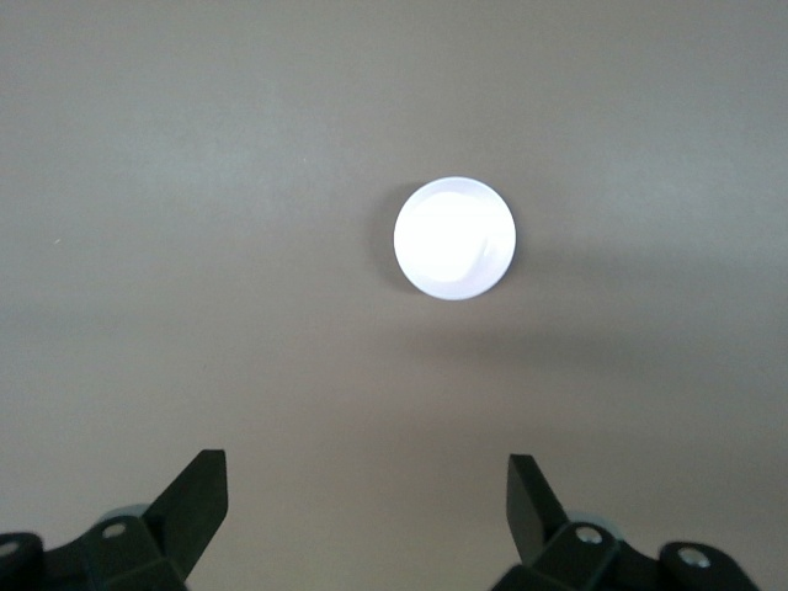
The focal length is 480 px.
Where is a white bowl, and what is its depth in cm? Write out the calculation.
Pixel: (456, 238)
Endpoints: (454, 177), (454, 299)
Apparent span = 299 - 177 = 122 px
Physical span ≈ 12.7 cm
Depth = focal length × physical span / apparent span = 480 × 12.7 / 122 = 50.0 cm
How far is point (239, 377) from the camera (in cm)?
53.9
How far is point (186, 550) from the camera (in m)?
0.125
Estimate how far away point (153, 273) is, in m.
0.518
